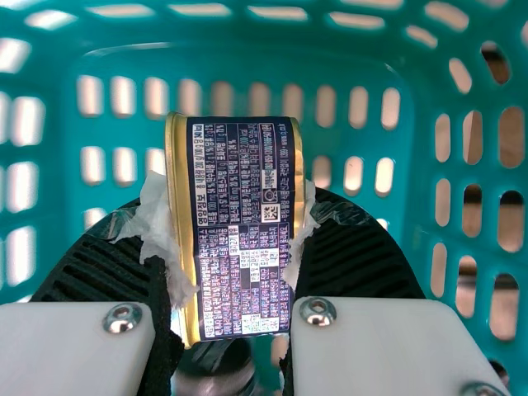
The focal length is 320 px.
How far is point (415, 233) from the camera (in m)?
0.182
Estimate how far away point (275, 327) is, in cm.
12.1
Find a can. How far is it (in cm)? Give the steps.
Pixel: (243, 226)
Opposite edges: (229, 117), (252, 336)
Size in pixels = √((252 - 229)² + (336 - 117)²) = 220 px
Real size ≈ 8.0 cm
Depth = focal length · real size / size in pixels = 320 · 8.0 / 220 = 11.6 cm
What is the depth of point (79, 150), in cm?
17.2
